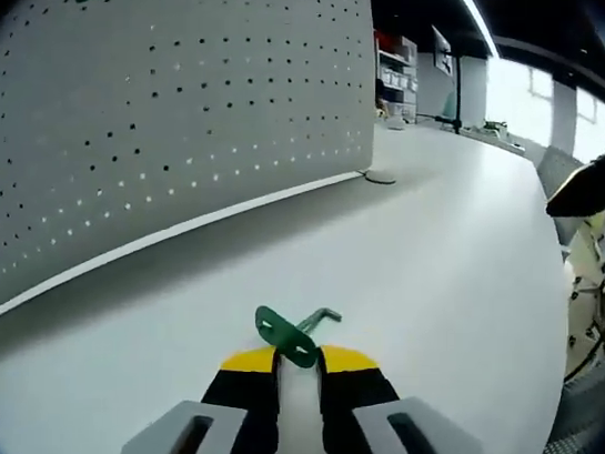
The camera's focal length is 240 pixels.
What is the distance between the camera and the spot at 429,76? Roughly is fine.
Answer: about 377 cm
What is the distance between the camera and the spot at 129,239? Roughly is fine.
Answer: about 20 cm
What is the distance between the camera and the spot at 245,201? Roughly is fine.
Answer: about 28 cm
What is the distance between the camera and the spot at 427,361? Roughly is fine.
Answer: about 11 cm
